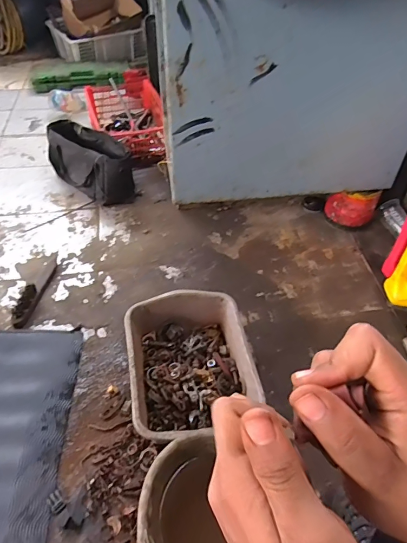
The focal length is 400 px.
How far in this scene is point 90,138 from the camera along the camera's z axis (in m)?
1.31

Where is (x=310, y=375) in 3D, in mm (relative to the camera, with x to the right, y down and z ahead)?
(58, 56, 212)

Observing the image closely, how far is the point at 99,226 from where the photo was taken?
1.29m

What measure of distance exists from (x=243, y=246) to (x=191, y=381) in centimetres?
53.3

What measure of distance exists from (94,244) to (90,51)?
4.042ft

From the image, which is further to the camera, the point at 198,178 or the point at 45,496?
the point at 198,178

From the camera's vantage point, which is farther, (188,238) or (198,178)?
(188,238)

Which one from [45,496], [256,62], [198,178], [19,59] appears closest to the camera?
[45,496]

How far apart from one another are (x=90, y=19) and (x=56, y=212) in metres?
1.35

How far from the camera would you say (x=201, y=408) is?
825 millimetres

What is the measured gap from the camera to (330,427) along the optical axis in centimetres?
19.6

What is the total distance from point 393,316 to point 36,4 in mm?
2248

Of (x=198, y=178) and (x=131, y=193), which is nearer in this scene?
(x=198, y=178)

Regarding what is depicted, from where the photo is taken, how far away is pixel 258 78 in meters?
0.87

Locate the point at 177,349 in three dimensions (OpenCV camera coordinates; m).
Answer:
(-0.063, 0.187, 0.956)

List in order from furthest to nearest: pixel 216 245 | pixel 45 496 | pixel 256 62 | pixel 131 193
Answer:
1. pixel 131 193
2. pixel 216 245
3. pixel 256 62
4. pixel 45 496

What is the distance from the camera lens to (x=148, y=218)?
1.33 meters

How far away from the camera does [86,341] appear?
1012 mm

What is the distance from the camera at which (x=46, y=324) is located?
1.04m

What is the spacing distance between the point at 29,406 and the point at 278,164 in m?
0.86

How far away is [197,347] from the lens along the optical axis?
91.5cm

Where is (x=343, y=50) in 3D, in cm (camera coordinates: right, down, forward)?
(31.2, -49.3, 88.3)

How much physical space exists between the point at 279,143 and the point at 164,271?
0.48 m
